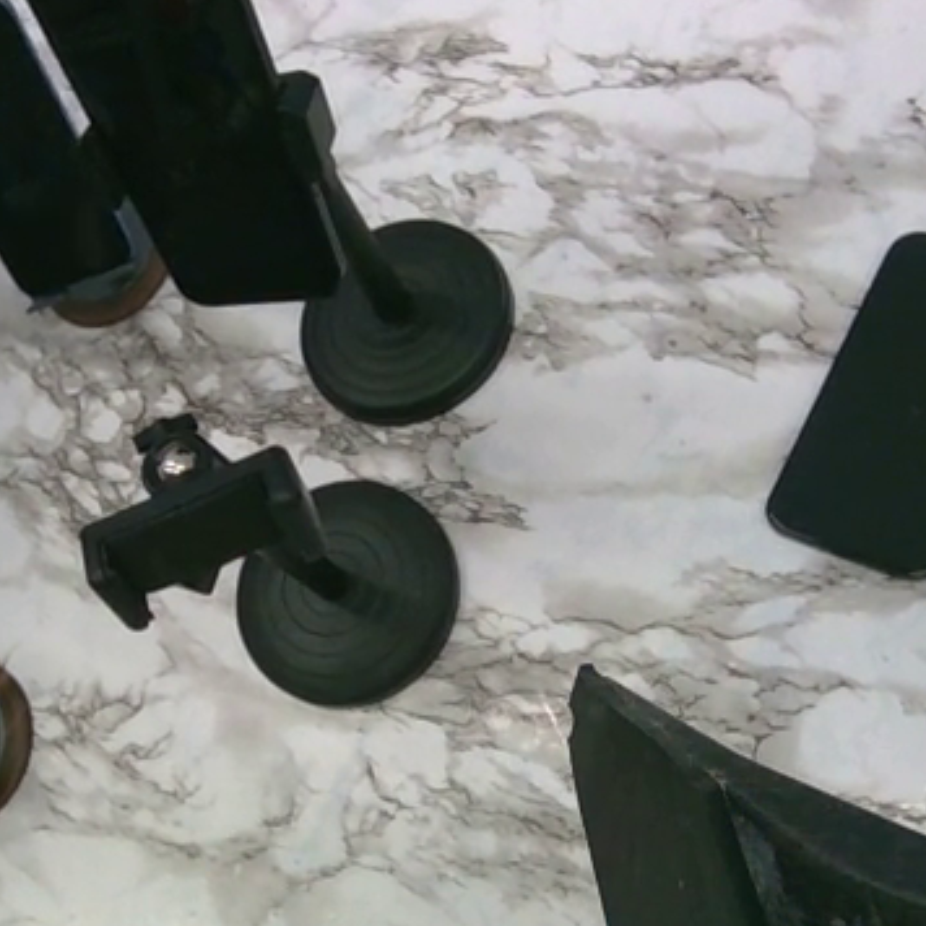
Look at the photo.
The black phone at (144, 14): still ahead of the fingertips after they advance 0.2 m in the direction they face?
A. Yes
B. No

A

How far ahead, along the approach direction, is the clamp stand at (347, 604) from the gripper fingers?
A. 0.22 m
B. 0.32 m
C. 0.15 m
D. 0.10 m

A

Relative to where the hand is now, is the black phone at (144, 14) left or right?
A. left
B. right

A

